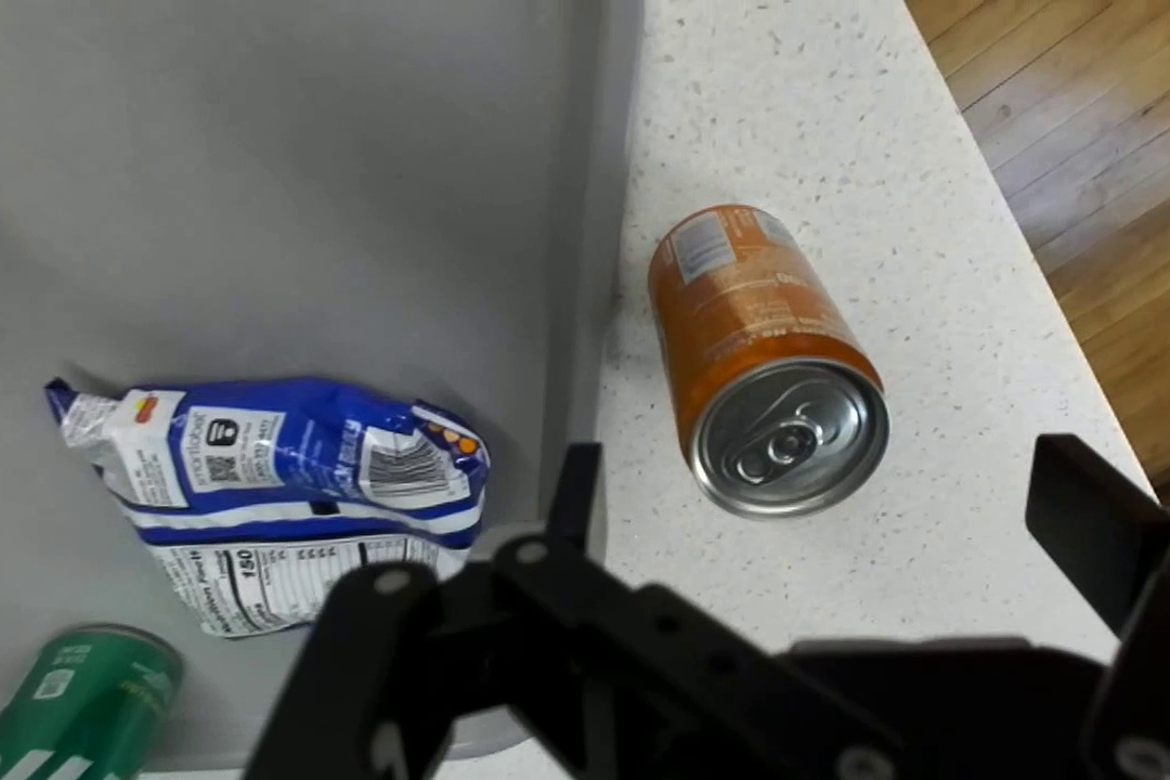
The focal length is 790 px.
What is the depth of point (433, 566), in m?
0.299
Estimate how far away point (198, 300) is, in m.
0.269
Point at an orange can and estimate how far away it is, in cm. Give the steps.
Location: (777, 356)
Edge pixels: (668, 379), (854, 342)
Size in the image = sqrt((854 - 668)^2 + (379 - 342)^2) = 190 px
Real size ≈ 5.1 cm
Distance = focal length * real size / size in the image = 790 * 5.1 / 190 = 21.2 cm
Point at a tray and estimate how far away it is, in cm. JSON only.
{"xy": [294, 216], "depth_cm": 25.6}
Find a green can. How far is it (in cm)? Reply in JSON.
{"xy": [83, 699], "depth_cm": 31.6}
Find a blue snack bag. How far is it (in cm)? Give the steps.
Location: (316, 456)
Edge pixels: (123, 508), (483, 507)
Size in the image = sqrt((483 - 123)^2 + (508 - 507)^2) = 360 px
Real size ≈ 12.4 cm
Distance = focal length * real size / size in the image = 790 * 12.4 / 360 = 27.2 cm
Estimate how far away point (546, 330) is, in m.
0.288
